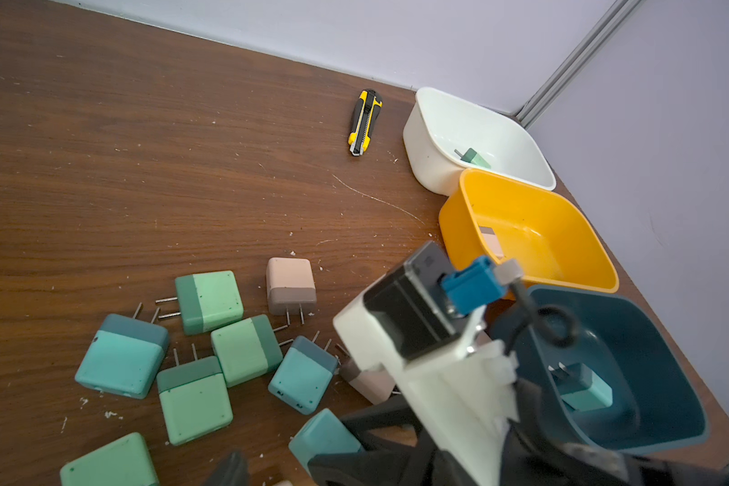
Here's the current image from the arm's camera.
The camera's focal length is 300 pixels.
I'm wondering whether the teal-blue plug at [306, 369] is less wide than 20 millimeters.
Nope
Which one's further back, the teal-blue plug at [306, 369] or the white bin at [448, 125]?
The white bin
